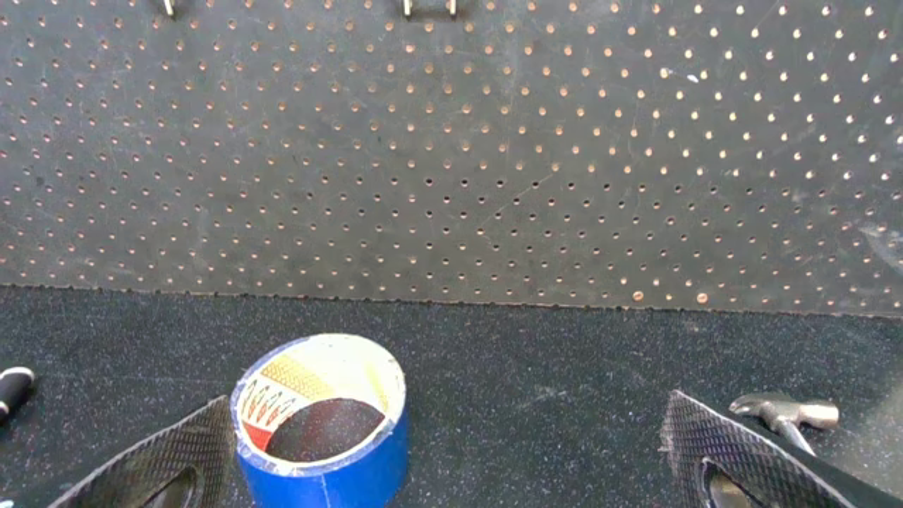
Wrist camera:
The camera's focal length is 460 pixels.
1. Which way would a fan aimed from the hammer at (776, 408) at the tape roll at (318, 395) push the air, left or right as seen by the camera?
Left
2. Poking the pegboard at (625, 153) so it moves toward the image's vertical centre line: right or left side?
Right
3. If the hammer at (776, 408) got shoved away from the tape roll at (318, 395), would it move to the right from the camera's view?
Yes
